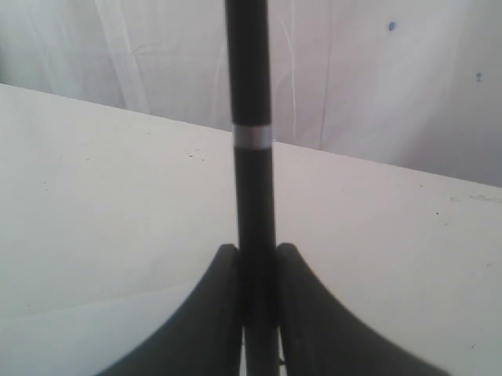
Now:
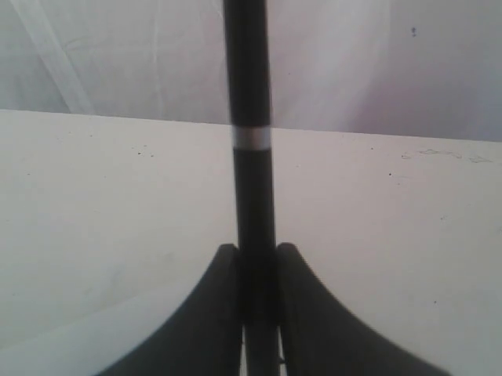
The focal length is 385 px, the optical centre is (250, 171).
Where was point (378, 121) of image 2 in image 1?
[428, 160]
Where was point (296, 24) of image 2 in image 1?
[359, 55]
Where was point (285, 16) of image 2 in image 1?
[349, 46]
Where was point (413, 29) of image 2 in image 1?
[479, 74]
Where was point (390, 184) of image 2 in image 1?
[436, 223]
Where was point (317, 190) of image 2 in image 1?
[360, 217]
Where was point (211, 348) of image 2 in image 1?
on the gripper
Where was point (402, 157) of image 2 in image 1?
[452, 198]
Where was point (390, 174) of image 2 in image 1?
[437, 213]
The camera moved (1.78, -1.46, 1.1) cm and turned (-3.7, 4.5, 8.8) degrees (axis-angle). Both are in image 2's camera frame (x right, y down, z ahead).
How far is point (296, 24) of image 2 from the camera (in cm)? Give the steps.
Same point in image 1: (359, 55)
Lens distortion: small
With the camera's turn undone = (359, 55) rotated by (3.7, -4.5, -8.8) degrees = (308, 16)
Parallax in x = 308 - 296 = 12 px
Pixels from centre = 308 - 250 = 58 px
Depth = (focal length · move right - pixels from centre · move ahead) / parallax = (385 · 1.78 - 58 · 1.1) / 12 = (685.3 - 63.8) / 12 = 621.5 / 12 = 51.8 cm
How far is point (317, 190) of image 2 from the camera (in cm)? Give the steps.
Same point in image 1: (360, 217)
Lens distortion: small
With the camera's turn undone = (360, 217) rotated by (3.7, -4.5, -8.8) degrees = (331, 177)
Parallax in x = 331 - 317 = 14 px
Pixels from centre = 331 - 250 = 81 px
Depth = (focal length · move right - pixels from centre · move ahead) / parallax = (385 · 1.78 - 81 · 1.1) / 14 = (685.3 - 89.1) / 14 = 596.2 / 14 = 42.6 cm
